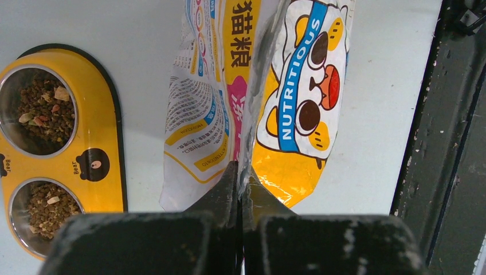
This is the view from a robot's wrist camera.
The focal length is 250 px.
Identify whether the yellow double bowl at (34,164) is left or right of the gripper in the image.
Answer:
left
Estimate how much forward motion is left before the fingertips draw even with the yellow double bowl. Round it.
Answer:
0.13 m
